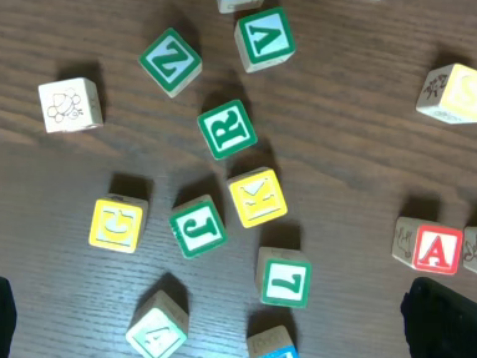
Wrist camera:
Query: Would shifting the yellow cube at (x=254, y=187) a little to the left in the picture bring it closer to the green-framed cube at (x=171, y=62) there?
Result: yes
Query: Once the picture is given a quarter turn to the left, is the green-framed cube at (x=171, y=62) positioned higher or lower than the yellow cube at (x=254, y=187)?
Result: lower
